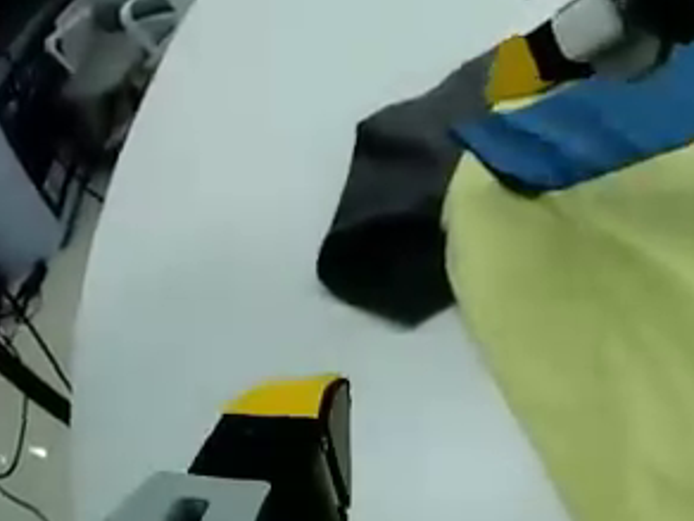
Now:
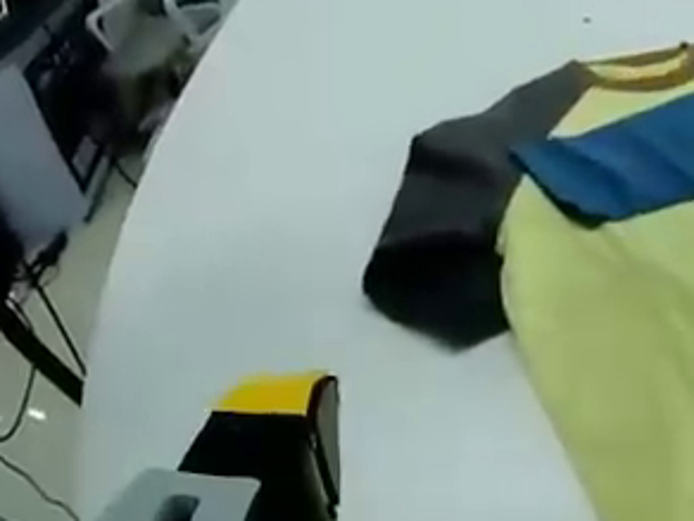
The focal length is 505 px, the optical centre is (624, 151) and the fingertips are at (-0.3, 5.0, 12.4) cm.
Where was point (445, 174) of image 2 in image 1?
[390, 157]
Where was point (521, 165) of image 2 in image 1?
[462, 142]
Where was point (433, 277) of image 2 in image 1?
[384, 259]
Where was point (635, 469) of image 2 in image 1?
[589, 435]
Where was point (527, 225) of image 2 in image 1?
[470, 200]
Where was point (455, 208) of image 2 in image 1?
[400, 189]
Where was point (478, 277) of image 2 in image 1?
[427, 255]
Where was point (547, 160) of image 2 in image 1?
[488, 135]
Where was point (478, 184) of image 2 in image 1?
[422, 164]
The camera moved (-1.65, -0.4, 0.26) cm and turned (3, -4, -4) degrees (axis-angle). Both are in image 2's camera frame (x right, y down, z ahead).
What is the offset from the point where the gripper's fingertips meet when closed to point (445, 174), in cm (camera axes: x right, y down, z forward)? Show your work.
In image 1: (390, 157)
Lens distortion: too large to triangulate
Depth by eye: about 31.6 cm
Right of the camera: about -11.7 cm
Down from the camera: about 1.6 cm
Offset = (right, down, depth) - fingertips = (-11.7, 1.6, 31.6) - (-0.3, 5.0, 12.4) = (-11.4, -3.4, 19.2) cm
Would closing now pinch that exact spot? no
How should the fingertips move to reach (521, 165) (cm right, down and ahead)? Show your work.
In image 1: (462, 142)
Lens distortion: too large to triangulate
Depth by eye: about 33.1 cm
Right of the camera = (x - centre x) * depth / focal length = (521 - 624) * 33.1 / 505 = -6.8 cm
Down from the camera = (y - centre y) * depth / focal length = (165 - 151) * 33.1 / 505 = 0.9 cm
Offset = (right, down, depth) - fingertips = (-6.8, 0.9, 33.1) - (-0.3, 5.0, 12.4) = (-6.5, -4.1, 20.7) cm
Would closing now pinch that exact spot? no
